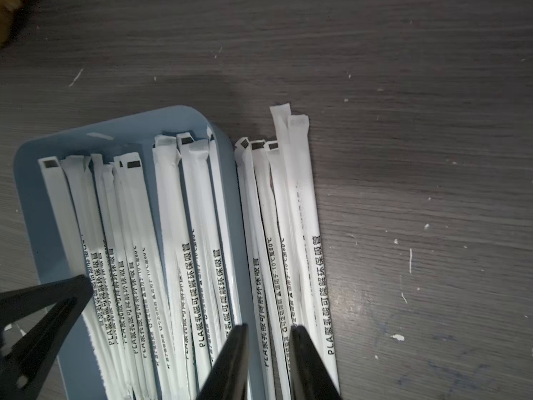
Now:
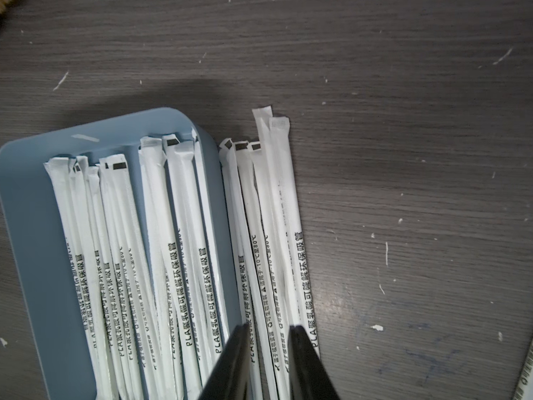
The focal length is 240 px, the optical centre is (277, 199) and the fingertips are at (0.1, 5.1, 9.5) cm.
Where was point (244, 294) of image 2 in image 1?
[259, 298]
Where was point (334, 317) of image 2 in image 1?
[352, 325]
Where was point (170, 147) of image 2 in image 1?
[184, 145]
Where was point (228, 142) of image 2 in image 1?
[244, 141]
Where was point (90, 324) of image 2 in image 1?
[105, 321]
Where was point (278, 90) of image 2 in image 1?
[297, 86]
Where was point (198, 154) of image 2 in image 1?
[213, 153]
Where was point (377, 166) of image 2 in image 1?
[402, 168]
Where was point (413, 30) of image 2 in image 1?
[448, 19]
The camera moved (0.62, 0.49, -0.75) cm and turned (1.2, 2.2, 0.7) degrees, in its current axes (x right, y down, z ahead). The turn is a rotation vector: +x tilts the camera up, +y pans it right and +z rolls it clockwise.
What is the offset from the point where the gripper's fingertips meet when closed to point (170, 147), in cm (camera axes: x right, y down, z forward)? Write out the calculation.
In image 1: (184, 145)
Lens distortion: small
Without the rotation = (184, 145) rotated by (-1.2, -2.2, -0.7) degrees = (173, 151)
Shift in y = 151 - 147 = 4 px, too small to triangulate
Estimated depth ~ 19.7 cm
Right of the camera ~ -8.8 cm
Down from the camera ~ -4.0 cm
Offset = (right, down, depth) - fingertips = (-8.8, -4.0, 19.7) - (0.1, 5.1, 9.5) = (-8.9, -9.1, 10.2) cm
Between the fingers? no
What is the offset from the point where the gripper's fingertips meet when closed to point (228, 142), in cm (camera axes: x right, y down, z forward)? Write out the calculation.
In image 1: (244, 141)
Lens distortion: small
Without the rotation = (244, 141) rotated by (-1.2, -2.2, -0.7) degrees = (234, 146)
Shift in x = 234 - 228 = 6 px, too small to triangulate
Estimated depth ~ 18.7 cm
Right of the camera ~ -3.8 cm
Down from the camera ~ -4.1 cm
Offset = (right, down, depth) - fingertips = (-3.8, -4.1, 18.7) - (0.1, 5.1, 9.5) = (-3.9, -9.2, 9.2) cm
Between the fingers? no
